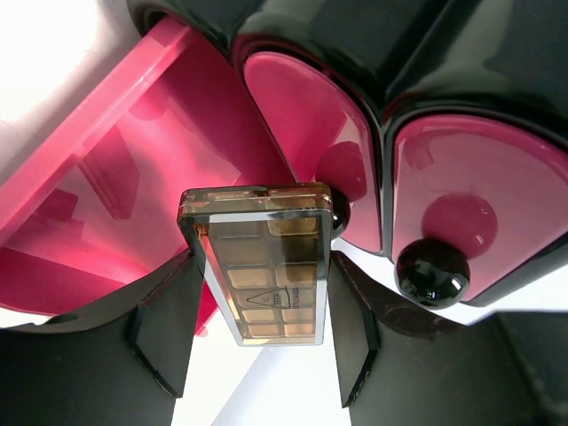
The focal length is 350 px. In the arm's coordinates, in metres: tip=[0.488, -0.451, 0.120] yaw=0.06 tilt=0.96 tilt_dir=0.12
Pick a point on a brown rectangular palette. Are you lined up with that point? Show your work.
Brown rectangular palette: pixel (266, 275)
Going straight down, the gripper lands at: (264, 255)
Offset right in the picture ≈ -0.004 m
Offset up in the picture ≈ -0.005 m
Picture right, in the arm's axes = (cos(yaw), sin(yaw)) = (cos(0.06), sin(0.06)) = (0.998, 0.060)
Picture up, in the arm's axes = (-sin(yaw), cos(yaw)) = (-0.060, 0.998)
Move = offset right · picture right + offset up · picture up = -0.004 · (0.998, 0.060) + (-0.005) · (-0.060, 0.998) = (-0.004, -0.005) m
New position = tip + move = (0.488, -0.451) + (-0.004, -0.005) = (0.484, -0.456) m
Length of the move = √((-0.004)² + (-0.005)²) = 0.006 m
Lined up (within 0.02 m)? 0.006 < 0.02, so yes
